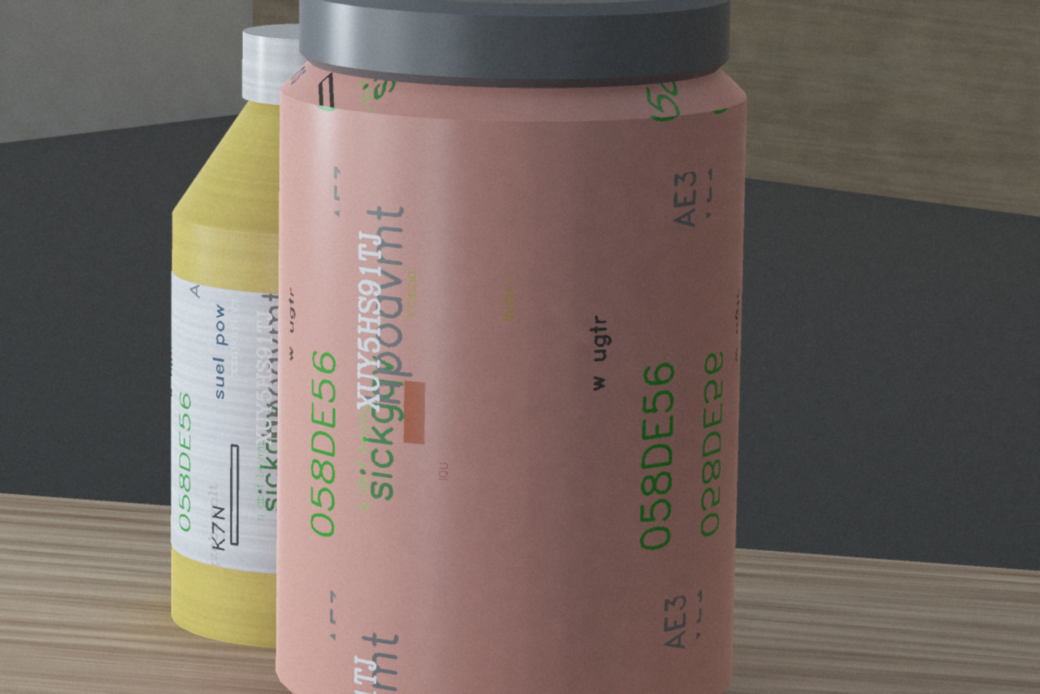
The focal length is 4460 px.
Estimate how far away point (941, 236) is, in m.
3.98
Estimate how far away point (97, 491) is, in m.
2.87
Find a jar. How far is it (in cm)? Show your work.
Position in the image: (509, 348)
Edges: (278, 345), (739, 348)
Size in the image = √((739 − 278)² + (348 − 345)²) = 461 px
Physical size ≈ 8.4 cm
Depth = focal length × physical size ÷ size in the image = 4460 × 8.4 ÷ 461 = 81.3 cm
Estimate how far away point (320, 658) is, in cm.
80.9
